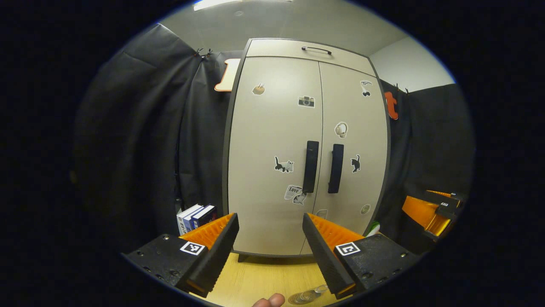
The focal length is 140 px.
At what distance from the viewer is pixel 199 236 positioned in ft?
0.276

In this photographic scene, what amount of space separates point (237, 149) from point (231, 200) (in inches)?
6.21

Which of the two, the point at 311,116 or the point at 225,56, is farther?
the point at 225,56

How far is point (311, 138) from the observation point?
1.096 ft

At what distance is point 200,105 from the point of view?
0.665m

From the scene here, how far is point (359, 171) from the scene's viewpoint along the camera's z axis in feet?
1.093

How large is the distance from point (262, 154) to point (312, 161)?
12.6cm

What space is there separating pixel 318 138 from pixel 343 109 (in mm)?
131

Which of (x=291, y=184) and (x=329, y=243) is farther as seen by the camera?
(x=291, y=184)

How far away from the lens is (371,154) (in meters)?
0.331

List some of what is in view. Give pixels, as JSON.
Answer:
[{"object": "wooden counter", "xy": [264, 277]}]

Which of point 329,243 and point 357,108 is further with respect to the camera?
point 357,108

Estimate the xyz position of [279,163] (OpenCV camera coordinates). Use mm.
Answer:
(18, 23, 338)

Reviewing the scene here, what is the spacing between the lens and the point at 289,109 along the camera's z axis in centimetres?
33.3

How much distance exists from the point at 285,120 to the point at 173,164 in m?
0.631

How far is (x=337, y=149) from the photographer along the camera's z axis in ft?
1.040

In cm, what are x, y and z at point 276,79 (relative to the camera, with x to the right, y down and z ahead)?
(1.1, -24.4, 33.0)

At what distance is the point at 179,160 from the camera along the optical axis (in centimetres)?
62.9
